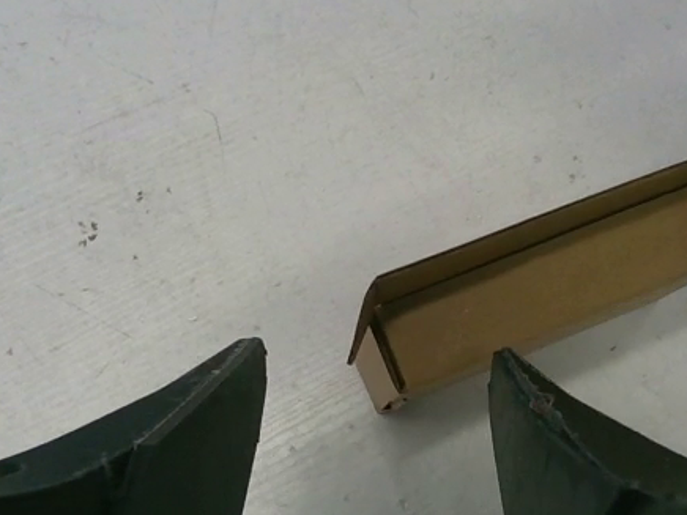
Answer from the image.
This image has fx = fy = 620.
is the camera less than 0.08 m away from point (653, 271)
no
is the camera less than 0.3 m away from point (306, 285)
yes
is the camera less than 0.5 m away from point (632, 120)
yes
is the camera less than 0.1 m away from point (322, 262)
no
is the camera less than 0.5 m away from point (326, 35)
yes
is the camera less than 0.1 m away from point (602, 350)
no
